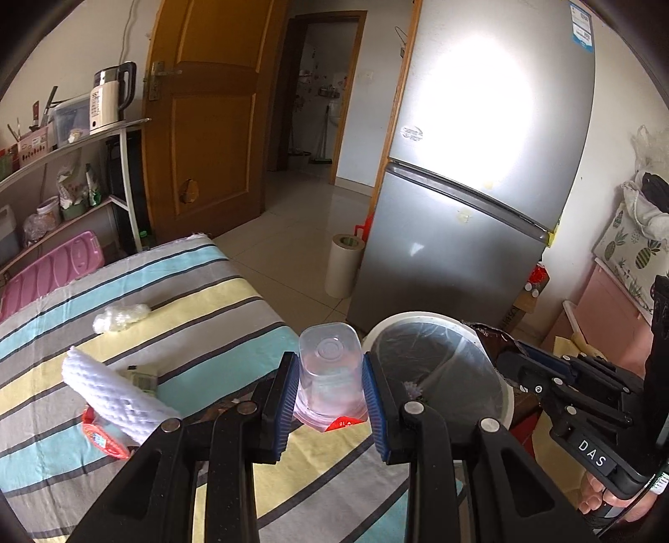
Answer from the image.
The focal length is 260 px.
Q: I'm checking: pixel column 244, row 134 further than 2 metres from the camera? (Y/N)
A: N
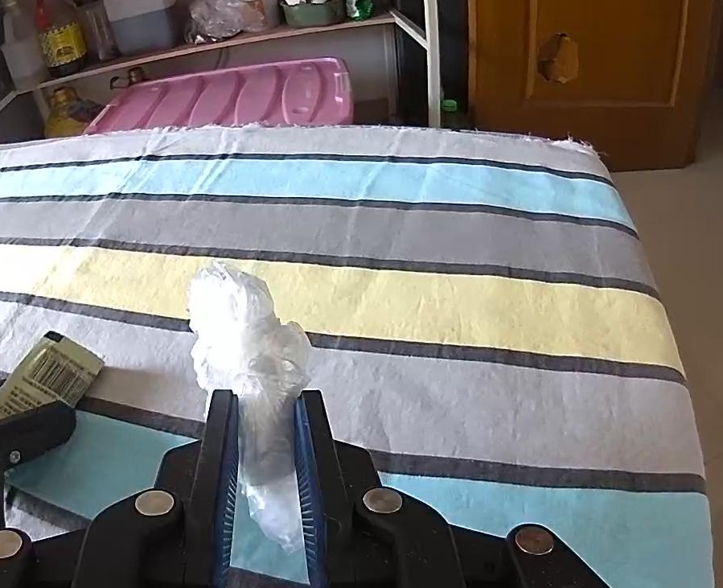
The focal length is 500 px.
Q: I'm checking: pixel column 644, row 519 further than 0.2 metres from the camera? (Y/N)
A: N
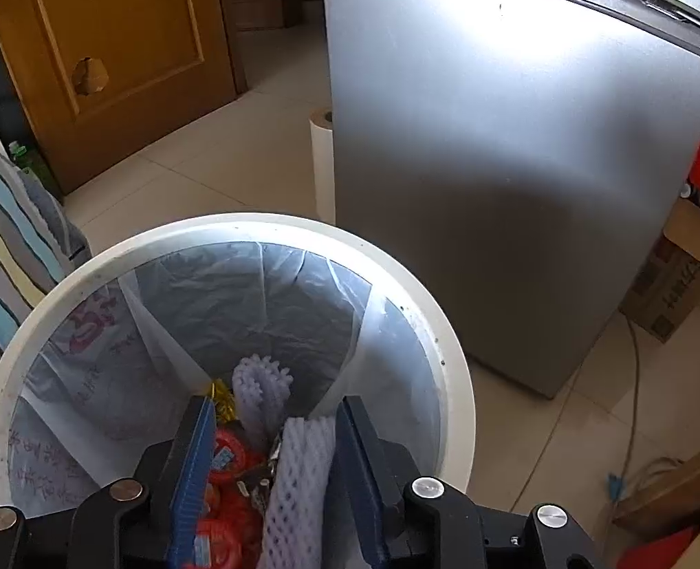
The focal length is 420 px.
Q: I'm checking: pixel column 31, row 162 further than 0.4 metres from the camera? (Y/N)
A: Y
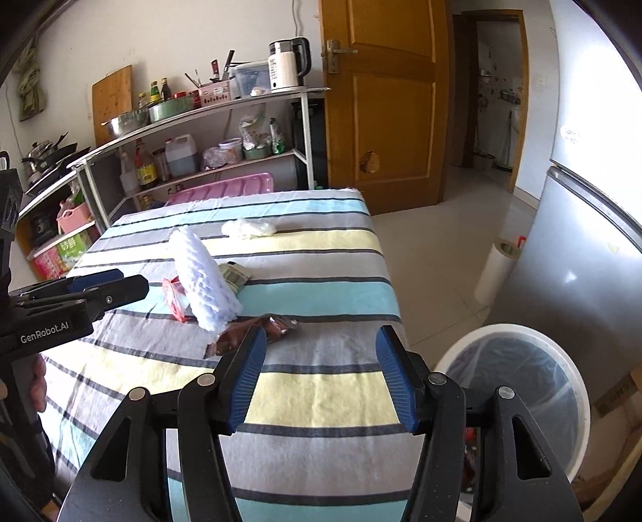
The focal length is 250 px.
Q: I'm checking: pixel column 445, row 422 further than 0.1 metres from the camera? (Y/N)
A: N
